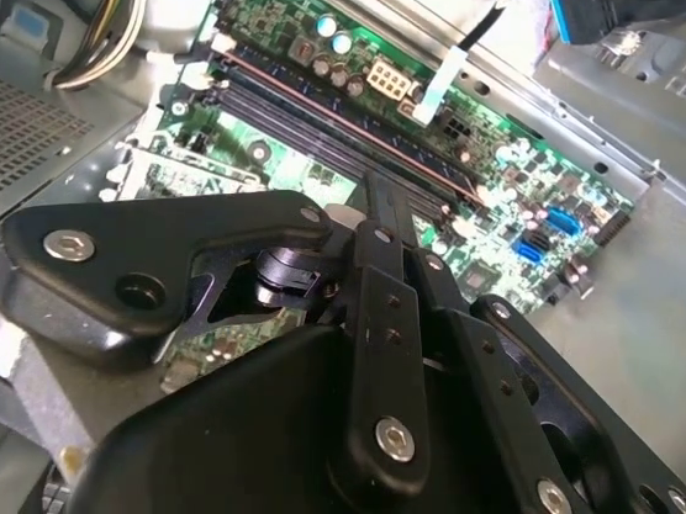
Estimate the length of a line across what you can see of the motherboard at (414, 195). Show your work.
Physical span ≈ 24.4 cm
Endpoints: (182, 72), (592, 290)
Span in pixels = sqrt((592 - 182)^2 + (290 - 72)^2) = 464 px
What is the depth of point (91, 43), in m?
0.22
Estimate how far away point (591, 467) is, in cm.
8.6
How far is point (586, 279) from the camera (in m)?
0.28
